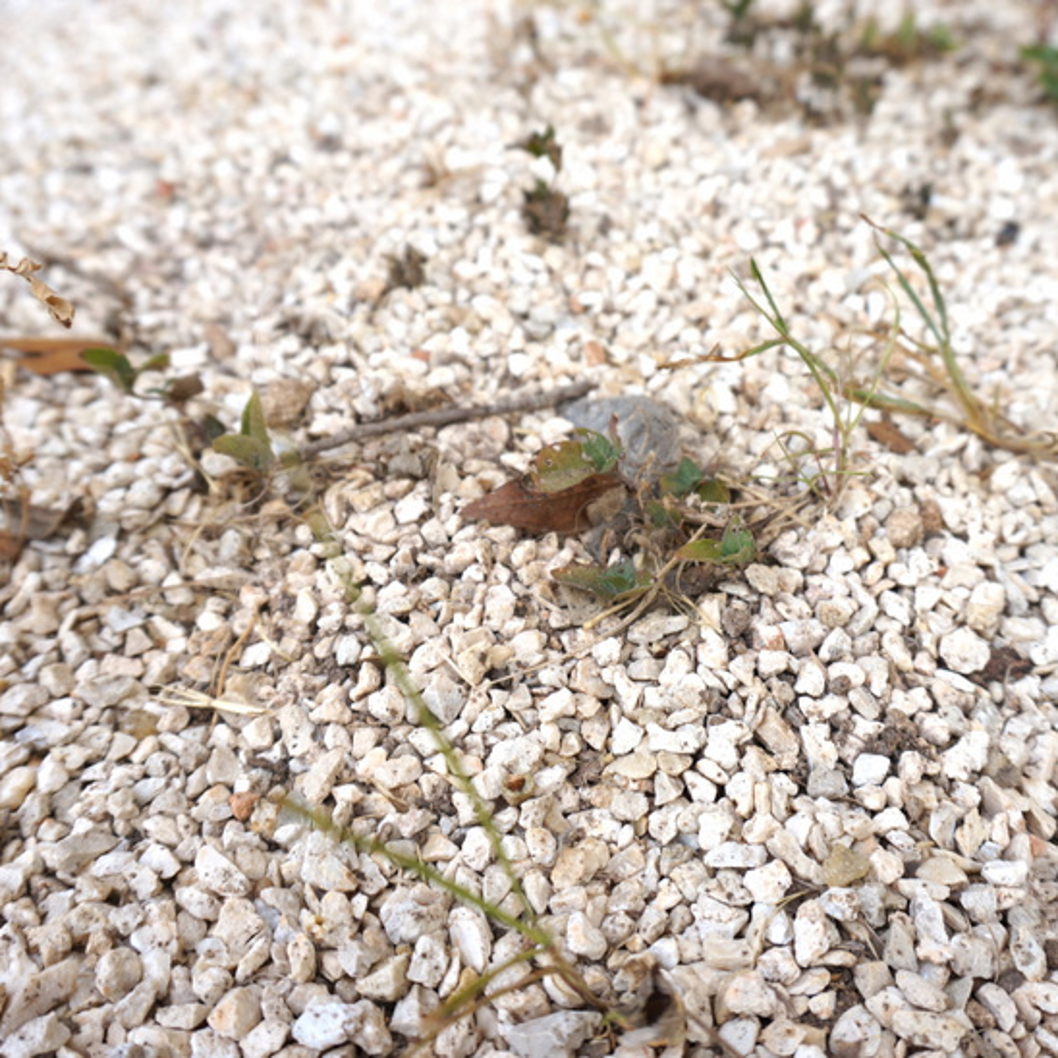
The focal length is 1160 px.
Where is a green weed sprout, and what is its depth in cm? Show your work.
Pixel: (398, 674)
Edges: (248, 402), (612, 1022)
Apparent size = √((612 - 248)² + (1022 - 402)²) = 719 px
True size ≈ 17.4 cm
Depth = focal length × true size / apparent size = 1160 × 17.4 / 719 = 28.1 cm
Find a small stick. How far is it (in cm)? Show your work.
Pixel: (448, 417)
Edges: (294, 448), (591, 387)
Apparent size = √((591 - 294)² + (448 - 387)²) = 303 px
True size ≈ 9.5 cm
Depth = focal length × true size / apparent size = 1160 × 9.5 / 303 = 36.4 cm
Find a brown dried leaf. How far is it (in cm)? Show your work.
Pixel: (541, 504)
Edges: (462, 514), (618, 485)
Apparent size = √((618 - 462)² + (514 - 485)²) = 159 px
True size ≈ 4.6 cm
Depth = focal length × true size / apparent size = 1160 × 4.6 / 159 = 33.6 cm
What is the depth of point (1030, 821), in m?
0.302
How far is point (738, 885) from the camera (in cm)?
28.6
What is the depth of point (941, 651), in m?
0.326
